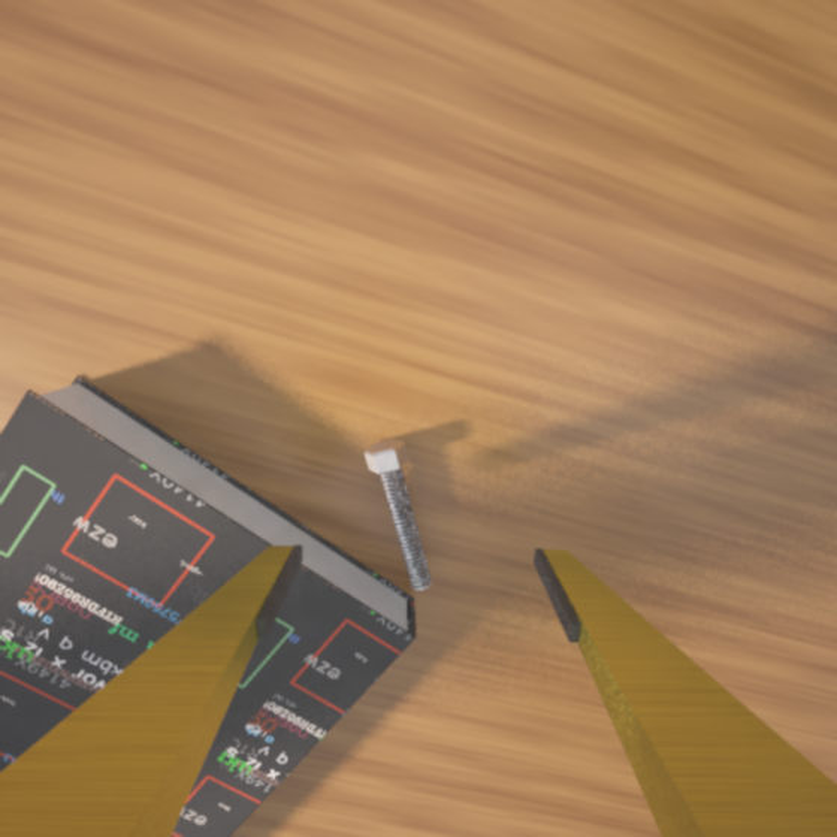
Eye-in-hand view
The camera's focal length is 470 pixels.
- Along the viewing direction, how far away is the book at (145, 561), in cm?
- 15.1 centimeters
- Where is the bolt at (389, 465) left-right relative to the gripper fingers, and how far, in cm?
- 1.0 centimeters to the left
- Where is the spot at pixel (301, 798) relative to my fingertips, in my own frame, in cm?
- 5.3 centimeters to the left, 14.2 centimeters down and 3.7 centimeters forward
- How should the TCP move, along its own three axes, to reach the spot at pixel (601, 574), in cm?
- 7.3 centimeters to the right, 3.0 centimeters down and 3.8 centimeters forward
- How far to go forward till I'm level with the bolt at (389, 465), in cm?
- 1.9 centimeters
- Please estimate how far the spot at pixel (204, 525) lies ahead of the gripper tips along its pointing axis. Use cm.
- 0.7 centimeters
